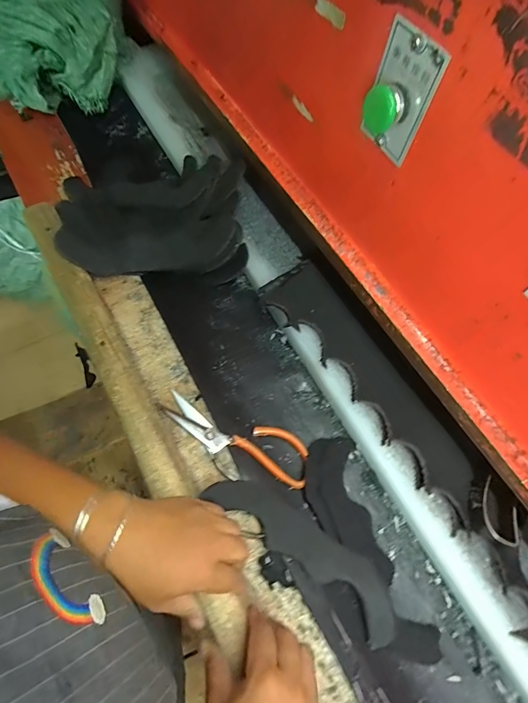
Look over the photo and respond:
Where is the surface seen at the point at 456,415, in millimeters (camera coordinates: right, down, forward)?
(204, 68, 392)

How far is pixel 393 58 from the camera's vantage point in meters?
0.293

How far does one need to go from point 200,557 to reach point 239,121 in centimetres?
55.4

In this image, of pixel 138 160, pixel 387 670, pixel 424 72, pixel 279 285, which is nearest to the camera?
pixel 424 72

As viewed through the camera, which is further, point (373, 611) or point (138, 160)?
point (138, 160)

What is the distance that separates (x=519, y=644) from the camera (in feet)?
1.186

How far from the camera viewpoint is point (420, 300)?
404 millimetres

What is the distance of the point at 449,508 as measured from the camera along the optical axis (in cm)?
40.6

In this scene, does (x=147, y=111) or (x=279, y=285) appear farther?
(x=147, y=111)

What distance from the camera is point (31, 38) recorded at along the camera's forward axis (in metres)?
0.541

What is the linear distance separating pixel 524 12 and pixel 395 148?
0.417ft

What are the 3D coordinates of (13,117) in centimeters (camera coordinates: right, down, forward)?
(-41.6, -39.0, 61.3)

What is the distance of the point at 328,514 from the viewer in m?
0.422

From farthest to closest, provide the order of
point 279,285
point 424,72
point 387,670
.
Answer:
point 279,285, point 387,670, point 424,72

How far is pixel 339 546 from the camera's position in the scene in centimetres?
40.0

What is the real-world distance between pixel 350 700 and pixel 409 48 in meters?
0.565

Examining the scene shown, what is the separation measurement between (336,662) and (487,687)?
0.158m

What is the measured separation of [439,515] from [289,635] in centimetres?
19.8

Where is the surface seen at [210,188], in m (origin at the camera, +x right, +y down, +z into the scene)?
(-0.080, -0.242, 0.547)

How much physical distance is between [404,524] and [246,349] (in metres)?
0.289

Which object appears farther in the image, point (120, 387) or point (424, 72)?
point (120, 387)

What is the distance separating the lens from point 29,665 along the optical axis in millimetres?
177

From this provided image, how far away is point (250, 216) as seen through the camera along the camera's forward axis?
0.554m
